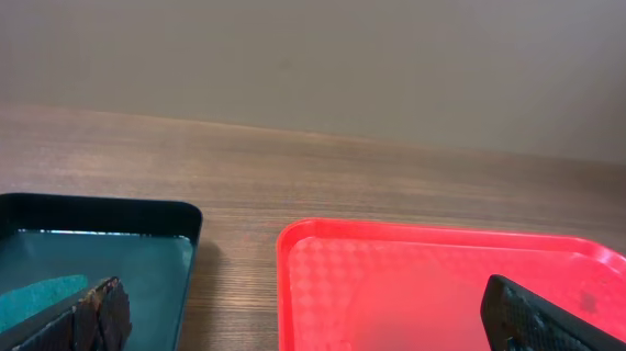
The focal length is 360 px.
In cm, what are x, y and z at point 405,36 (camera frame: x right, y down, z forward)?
(14.6, -21.9, 55.9)

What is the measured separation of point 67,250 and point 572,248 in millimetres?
544

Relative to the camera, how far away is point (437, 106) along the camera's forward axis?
2.071 ft

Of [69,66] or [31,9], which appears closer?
[31,9]

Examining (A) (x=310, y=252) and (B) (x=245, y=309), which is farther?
(A) (x=310, y=252)

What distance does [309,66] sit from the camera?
564 millimetres

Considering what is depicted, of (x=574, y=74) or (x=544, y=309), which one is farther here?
(x=574, y=74)

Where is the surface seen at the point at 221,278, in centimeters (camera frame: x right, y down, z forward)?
(-8.1, 9.1, 31.5)

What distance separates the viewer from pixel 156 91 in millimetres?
554

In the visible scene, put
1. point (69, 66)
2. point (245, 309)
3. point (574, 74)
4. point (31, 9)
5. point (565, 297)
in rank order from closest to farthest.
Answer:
point (245, 309) < point (565, 297) < point (31, 9) < point (69, 66) < point (574, 74)

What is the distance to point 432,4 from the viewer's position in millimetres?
539

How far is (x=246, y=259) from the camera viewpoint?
34.0 centimetres

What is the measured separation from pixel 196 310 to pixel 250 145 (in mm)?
303

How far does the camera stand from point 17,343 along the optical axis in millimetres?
61

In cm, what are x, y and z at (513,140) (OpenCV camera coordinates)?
(38.6, -6.7, 68.9)

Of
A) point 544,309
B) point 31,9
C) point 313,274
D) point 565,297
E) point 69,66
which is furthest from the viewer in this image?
point 69,66

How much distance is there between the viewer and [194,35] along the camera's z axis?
51.8 centimetres

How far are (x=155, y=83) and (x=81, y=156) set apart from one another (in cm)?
16.6

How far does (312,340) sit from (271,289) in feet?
0.196

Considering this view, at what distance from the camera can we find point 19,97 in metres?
0.530

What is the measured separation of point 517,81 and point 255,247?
0.549 metres

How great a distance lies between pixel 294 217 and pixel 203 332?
0.169 meters

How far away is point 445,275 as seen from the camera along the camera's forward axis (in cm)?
36.3
